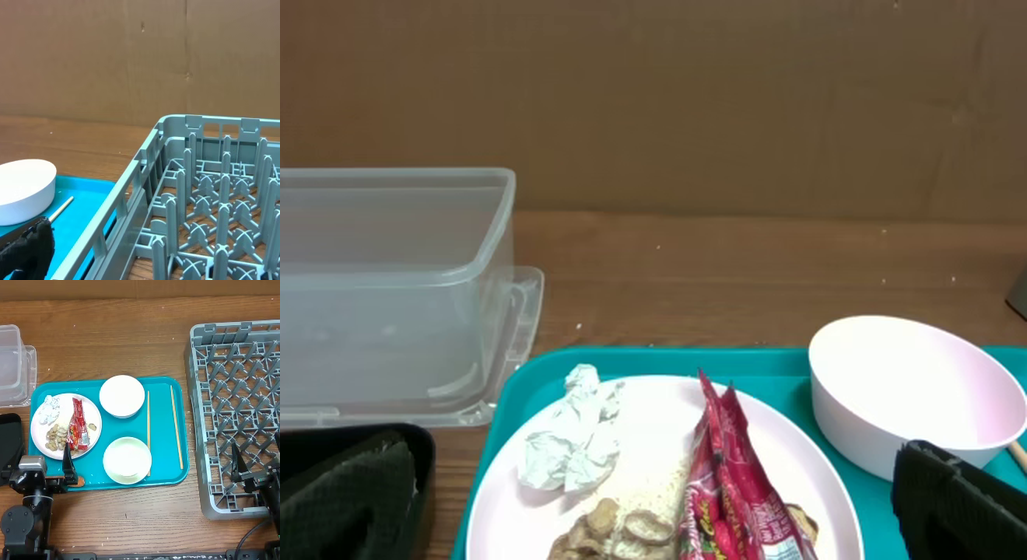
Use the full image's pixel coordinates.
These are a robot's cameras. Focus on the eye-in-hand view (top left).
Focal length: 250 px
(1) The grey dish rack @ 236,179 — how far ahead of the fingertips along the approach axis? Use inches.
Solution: 10.1
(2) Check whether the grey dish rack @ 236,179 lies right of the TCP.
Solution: Yes.
